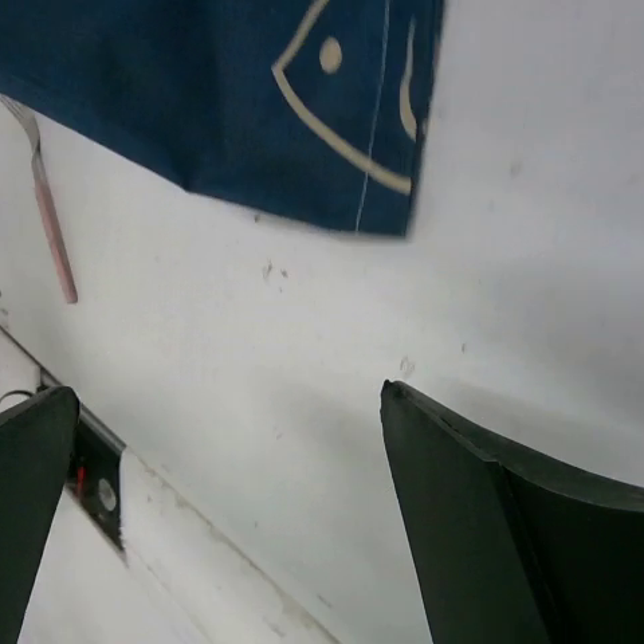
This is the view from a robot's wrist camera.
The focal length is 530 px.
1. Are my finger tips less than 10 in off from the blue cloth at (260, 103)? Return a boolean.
true
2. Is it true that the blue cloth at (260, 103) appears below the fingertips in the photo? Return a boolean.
false
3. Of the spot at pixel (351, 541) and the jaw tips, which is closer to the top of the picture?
the jaw tips
